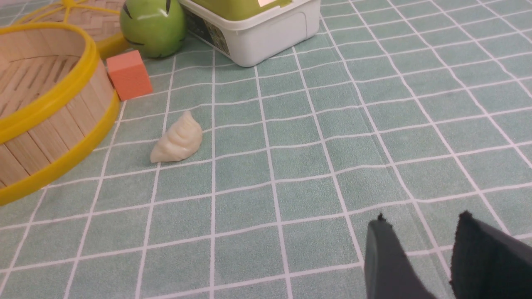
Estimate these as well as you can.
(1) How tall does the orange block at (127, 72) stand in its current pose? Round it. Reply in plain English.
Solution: I'd say 4 cm.
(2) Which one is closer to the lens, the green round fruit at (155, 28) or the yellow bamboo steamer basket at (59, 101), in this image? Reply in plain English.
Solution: Closer: the yellow bamboo steamer basket
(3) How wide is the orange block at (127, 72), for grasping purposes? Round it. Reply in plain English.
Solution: Probably around 4 cm.
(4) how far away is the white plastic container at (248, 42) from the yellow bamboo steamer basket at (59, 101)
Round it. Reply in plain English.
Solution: Around 19 cm.
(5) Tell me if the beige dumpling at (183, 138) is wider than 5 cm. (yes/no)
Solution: No
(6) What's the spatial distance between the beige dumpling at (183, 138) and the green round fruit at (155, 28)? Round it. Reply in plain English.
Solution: Around 17 cm.
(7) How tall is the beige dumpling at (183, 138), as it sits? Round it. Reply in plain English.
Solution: Its top is 2 cm up.
